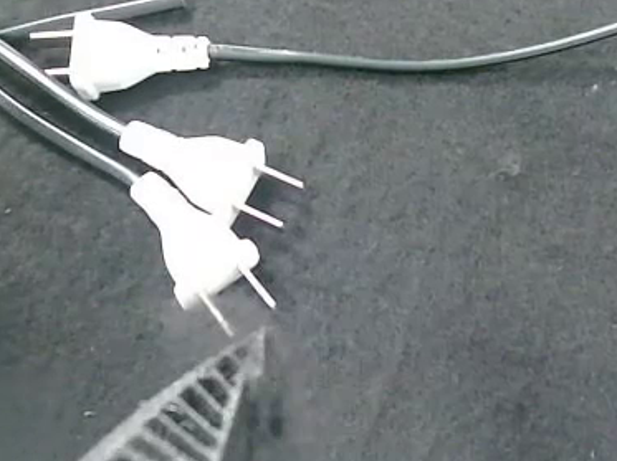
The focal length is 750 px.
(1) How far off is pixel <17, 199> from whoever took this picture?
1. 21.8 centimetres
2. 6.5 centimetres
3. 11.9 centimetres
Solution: 1
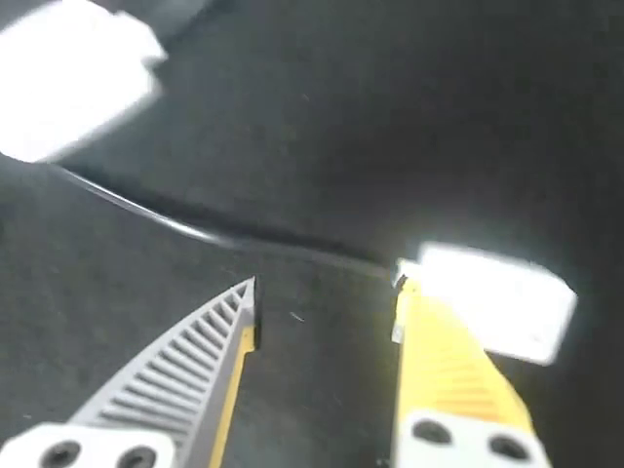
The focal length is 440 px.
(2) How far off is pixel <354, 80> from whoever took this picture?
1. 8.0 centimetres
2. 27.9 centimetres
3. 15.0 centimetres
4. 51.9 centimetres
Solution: 3
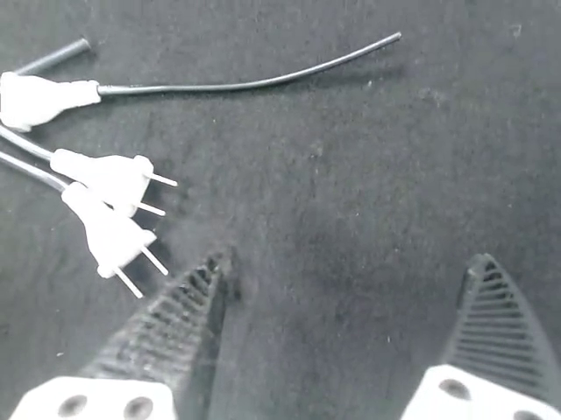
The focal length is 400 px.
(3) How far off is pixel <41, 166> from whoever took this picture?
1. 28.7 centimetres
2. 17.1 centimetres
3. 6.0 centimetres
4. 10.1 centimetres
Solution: 2
